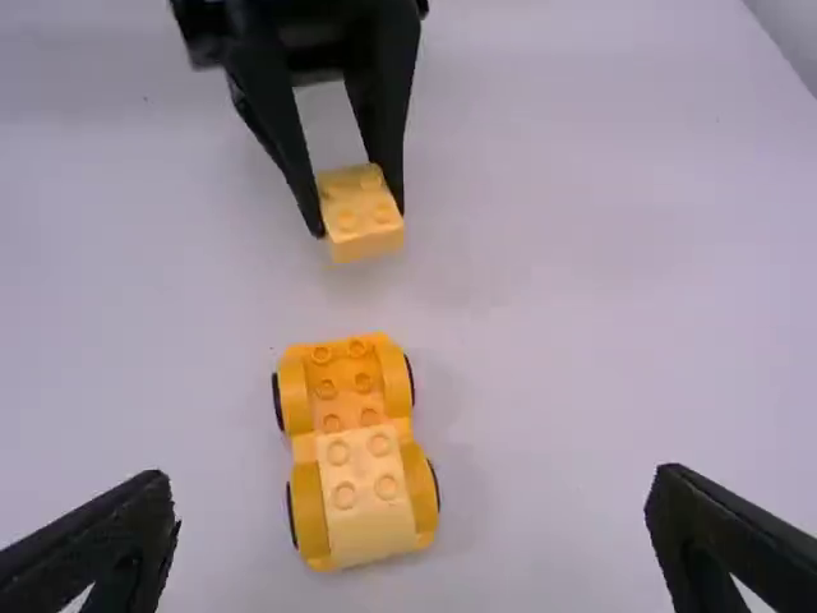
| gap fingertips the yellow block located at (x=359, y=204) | 14.3 cm. |
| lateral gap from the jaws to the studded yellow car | 1.9 cm to the left. |
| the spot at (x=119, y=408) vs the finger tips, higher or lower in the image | Higher. |
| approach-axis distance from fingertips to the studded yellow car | 6.8 cm. |
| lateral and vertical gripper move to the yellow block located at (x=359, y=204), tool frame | 2.3 cm to the left / 2.1 cm up. |
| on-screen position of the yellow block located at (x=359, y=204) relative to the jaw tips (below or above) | Above. |
